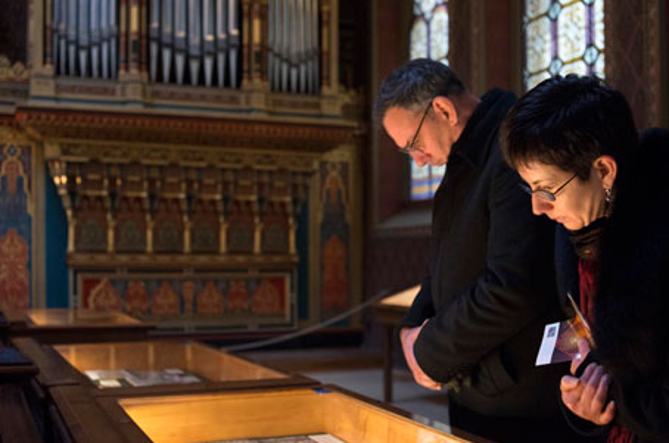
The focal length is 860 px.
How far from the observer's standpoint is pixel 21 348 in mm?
3571

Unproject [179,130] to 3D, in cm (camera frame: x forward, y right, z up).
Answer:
(890, -162, 95)

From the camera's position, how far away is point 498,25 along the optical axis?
8.53 m

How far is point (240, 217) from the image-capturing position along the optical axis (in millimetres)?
9874

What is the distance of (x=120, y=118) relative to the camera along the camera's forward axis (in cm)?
861

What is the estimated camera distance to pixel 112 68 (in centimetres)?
883

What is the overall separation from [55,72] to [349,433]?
23.8 ft

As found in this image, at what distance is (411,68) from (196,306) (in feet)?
25.0

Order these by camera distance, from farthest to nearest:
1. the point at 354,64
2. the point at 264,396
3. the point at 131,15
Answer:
the point at 354,64 → the point at 131,15 → the point at 264,396

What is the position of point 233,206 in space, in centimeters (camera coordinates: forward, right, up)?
(982, -115, 17)

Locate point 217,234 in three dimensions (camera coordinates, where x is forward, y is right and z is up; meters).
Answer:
(9.74, -1.33, -0.15)

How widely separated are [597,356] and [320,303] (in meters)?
8.73

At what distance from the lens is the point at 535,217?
205 centimetres

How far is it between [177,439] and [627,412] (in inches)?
46.5

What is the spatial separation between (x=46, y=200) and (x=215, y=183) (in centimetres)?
183

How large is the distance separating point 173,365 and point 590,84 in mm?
2732

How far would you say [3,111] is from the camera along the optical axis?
873 cm

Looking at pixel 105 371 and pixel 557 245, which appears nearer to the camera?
pixel 557 245

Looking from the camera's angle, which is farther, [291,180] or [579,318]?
[291,180]

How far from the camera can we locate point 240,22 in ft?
31.0

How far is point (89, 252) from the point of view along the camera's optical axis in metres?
9.14

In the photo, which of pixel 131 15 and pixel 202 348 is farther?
pixel 131 15

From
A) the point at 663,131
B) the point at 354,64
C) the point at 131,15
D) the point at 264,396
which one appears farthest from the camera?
the point at 354,64
